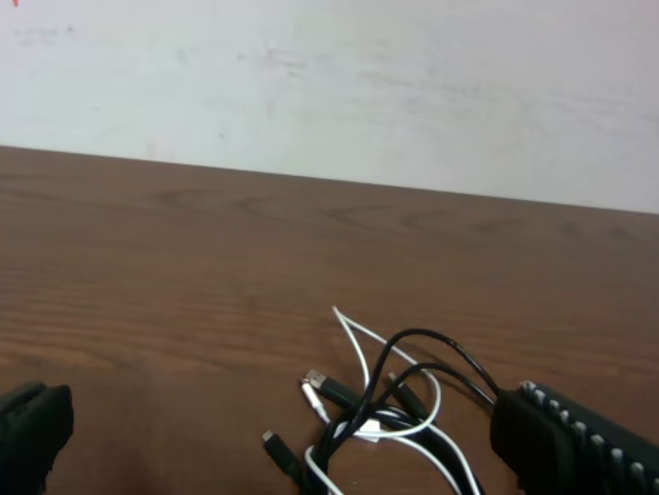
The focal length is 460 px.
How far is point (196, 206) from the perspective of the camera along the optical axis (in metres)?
0.48

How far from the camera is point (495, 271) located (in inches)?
19.87

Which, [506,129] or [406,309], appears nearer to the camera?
[406,309]

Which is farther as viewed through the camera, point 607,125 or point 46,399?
point 607,125

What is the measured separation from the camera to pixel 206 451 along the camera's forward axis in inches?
9.99

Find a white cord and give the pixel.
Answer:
(356, 339)

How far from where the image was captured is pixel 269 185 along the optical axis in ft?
1.86

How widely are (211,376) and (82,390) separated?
0.259 ft

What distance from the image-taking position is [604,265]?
1.878 feet

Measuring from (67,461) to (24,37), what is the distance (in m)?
0.45

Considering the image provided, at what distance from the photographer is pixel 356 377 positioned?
328 mm

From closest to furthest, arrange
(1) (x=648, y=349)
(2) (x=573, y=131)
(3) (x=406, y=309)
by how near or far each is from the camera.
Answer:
1. (3) (x=406, y=309)
2. (1) (x=648, y=349)
3. (2) (x=573, y=131)

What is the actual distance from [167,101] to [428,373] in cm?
41.0

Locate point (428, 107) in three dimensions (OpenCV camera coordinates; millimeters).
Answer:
(123, -177, 592)

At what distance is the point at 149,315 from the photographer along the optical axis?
332 mm

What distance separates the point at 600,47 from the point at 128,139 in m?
0.59

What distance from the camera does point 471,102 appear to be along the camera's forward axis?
0.60 meters

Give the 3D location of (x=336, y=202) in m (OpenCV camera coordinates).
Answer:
(0.007, -0.055, 0.564)
